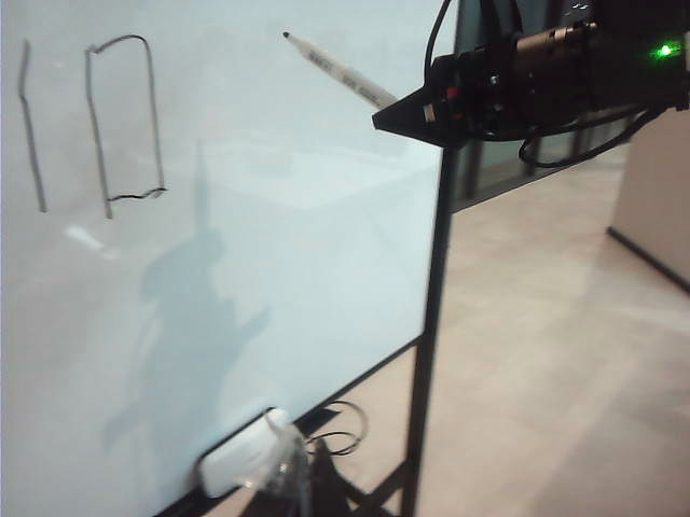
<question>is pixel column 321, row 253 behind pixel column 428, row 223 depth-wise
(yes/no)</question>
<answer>no</answer>
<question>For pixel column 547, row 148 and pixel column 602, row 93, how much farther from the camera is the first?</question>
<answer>4380 mm</answer>
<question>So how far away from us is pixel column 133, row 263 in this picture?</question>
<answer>465 mm</answer>
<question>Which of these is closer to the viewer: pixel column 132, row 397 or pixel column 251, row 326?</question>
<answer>pixel column 132, row 397</answer>
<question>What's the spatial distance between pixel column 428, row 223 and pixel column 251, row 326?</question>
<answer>393 mm</answer>
